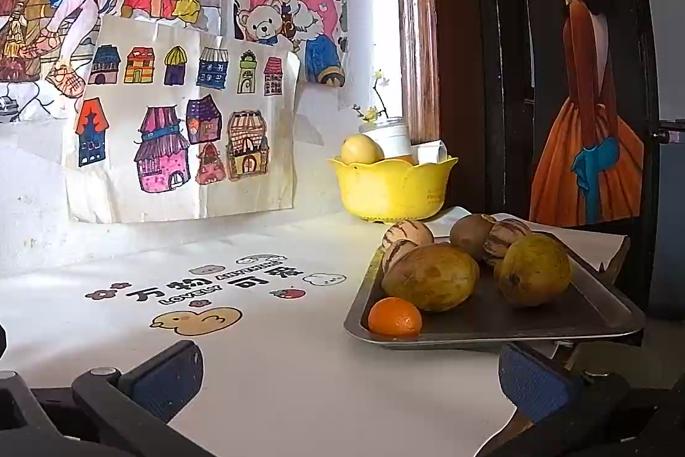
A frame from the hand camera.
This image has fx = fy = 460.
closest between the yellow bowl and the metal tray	The metal tray
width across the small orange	3 cm
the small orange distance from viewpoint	28 cm
